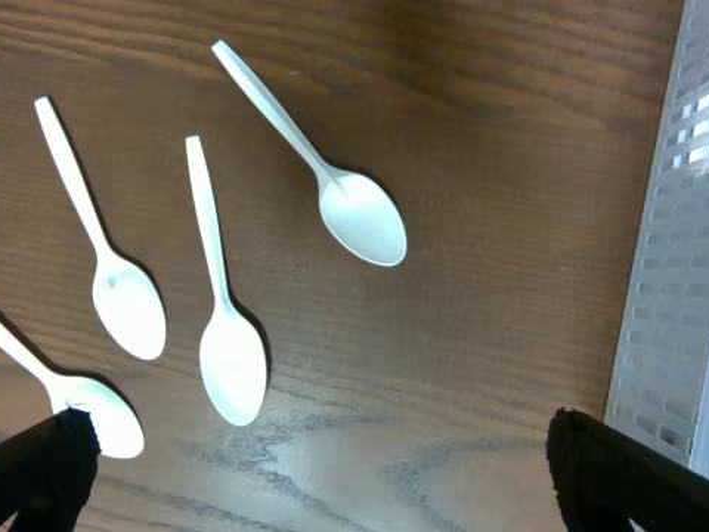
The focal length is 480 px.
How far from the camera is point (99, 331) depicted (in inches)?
10.74

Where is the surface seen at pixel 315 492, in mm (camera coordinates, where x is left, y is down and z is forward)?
(23, 132, 277)

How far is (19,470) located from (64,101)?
0.272m

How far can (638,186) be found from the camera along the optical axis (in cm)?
28.8

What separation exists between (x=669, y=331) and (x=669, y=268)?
0.032 meters

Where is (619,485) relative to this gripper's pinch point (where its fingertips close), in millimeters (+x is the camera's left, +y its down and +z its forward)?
(-49, 0, -19)

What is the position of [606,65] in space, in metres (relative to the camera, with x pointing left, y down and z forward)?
(-0.145, -0.116, 0.288)

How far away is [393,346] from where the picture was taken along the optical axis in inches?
11.03

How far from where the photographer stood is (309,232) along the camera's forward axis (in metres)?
0.279

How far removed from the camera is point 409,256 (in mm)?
281

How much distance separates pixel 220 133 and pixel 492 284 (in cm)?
18.1

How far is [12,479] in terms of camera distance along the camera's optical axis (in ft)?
0.222

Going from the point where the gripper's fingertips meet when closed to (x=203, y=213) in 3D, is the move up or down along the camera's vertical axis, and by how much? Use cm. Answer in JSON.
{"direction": "up", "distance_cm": 6.5}

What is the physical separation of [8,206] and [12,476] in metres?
0.266

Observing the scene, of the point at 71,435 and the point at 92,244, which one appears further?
the point at 92,244

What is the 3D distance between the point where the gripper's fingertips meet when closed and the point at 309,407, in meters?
0.190

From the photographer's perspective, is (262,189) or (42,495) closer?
(42,495)

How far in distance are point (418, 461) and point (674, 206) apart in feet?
0.632

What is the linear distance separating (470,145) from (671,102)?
0.368 feet

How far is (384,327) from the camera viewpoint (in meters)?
0.280

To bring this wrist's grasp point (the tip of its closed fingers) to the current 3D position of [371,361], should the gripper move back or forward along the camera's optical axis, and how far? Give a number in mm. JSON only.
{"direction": "forward", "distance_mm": 185}

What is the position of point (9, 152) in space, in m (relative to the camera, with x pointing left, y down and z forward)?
(0.208, -0.068, 0.272)

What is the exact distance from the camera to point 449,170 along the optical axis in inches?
11.13

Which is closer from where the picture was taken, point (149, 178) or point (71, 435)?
point (71, 435)

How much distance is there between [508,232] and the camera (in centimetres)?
28.4
